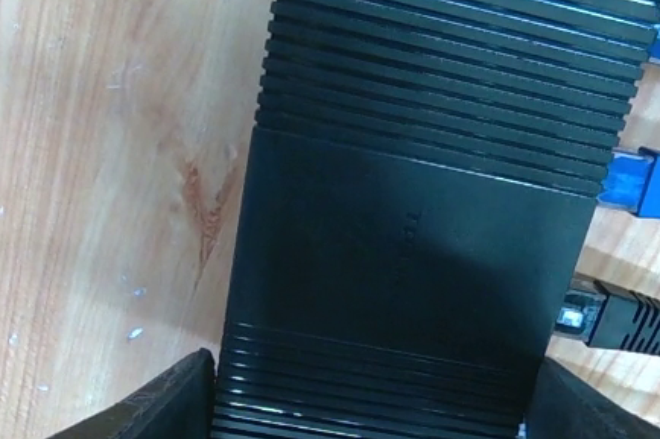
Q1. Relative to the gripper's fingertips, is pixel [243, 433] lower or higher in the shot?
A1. Lower

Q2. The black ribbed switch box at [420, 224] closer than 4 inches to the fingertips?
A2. Yes

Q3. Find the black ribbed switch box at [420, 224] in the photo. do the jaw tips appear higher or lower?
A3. Lower

